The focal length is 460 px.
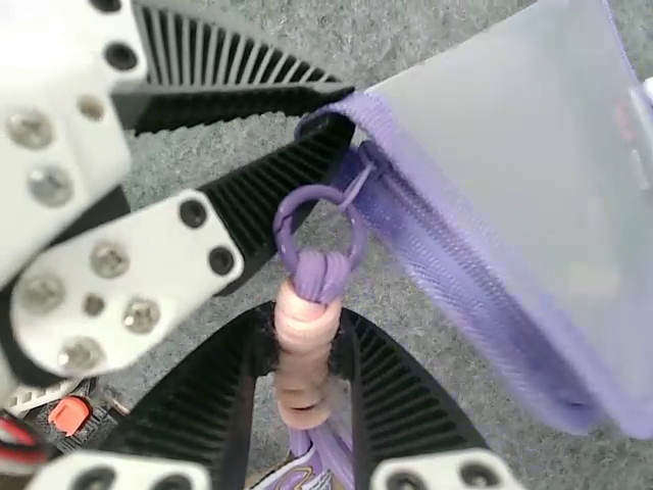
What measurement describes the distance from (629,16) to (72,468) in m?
0.31

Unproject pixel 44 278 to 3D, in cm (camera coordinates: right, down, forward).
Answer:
(-4.6, 0.5, 7.2)

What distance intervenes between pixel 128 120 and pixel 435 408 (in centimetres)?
8.5

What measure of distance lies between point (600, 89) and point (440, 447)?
0.796ft

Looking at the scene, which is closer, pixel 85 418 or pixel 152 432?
pixel 152 432

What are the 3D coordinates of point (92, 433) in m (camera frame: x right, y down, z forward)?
(-0.144, 0.112, 0.275)

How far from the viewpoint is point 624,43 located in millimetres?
249

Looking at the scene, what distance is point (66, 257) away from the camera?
0.07 meters

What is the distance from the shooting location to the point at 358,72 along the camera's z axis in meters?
0.25

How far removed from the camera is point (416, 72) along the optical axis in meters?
0.25

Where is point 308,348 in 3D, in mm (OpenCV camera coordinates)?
(-7, 26, 117)

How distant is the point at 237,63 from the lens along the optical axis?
0.353 ft

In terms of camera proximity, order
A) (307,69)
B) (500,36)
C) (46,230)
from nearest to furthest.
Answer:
(46,230) → (307,69) → (500,36)

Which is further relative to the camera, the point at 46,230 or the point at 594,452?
the point at 594,452

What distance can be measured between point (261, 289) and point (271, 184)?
16.1cm

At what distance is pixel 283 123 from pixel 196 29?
0.16 meters

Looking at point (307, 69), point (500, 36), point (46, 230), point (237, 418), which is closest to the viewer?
point (46, 230)

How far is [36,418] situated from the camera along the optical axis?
0.902 feet

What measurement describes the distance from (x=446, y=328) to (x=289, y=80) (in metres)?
0.19

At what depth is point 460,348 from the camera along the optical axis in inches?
10.49

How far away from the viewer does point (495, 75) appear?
0.25m

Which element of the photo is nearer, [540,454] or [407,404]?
[407,404]

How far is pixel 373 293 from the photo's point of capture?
0.869ft
